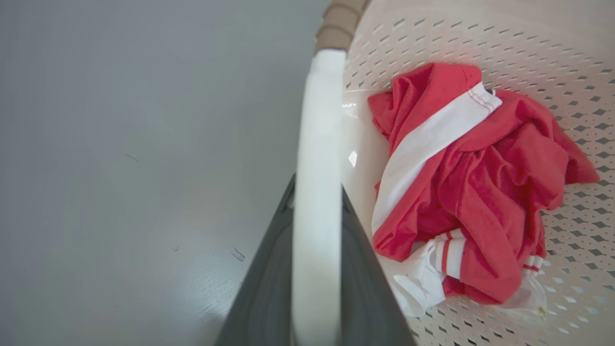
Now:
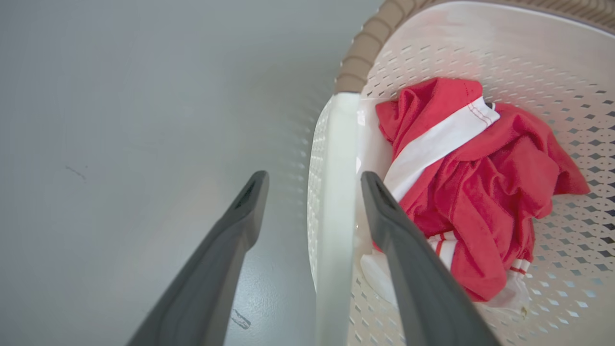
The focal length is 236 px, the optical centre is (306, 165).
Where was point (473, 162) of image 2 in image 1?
[477, 152]
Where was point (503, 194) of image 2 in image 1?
[511, 185]
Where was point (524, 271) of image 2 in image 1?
[538, 268]
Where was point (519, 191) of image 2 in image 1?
[530, 181]
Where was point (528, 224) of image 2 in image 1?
[539, 216]
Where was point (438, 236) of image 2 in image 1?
[444, 235]
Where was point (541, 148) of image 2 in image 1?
[547, 134]
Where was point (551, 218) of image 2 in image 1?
[560, 210]
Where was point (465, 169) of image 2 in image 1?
[469, 160]
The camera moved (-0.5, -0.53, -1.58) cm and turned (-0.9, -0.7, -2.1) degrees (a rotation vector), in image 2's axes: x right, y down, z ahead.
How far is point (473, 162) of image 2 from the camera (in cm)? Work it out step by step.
Match in image 1: (477, 152)
Lens distortion: small
With the camera's turn undone = (477, 152) rotated by (0.9, 0.7, 2.1) degrees = (482, 155)
Parallax in x = 482 − 473 = 9 px, too small to triangulate
Depth ≈ 17.1 cm
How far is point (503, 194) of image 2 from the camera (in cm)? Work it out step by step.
Match in image 1: (511, 185)
Lens distortion: small
With the camera's turn undone = (511, 185) rotated by (0.9, 0.7, 2.1) degrees = (515, 189)
Parallax in x = 515 − 503 = 12 px
Pixels from centre = 515 − 306 = 209 px
Depth = (focal length × move right − pixels from centre × move ahead) ÷ parallax = (236 × (-0.5) − 209 × (-1.58)) ÷ 12 = (-118 − (-330.22)) ÷ 12 = 212.22 ÷ 12 = 17.7 cm
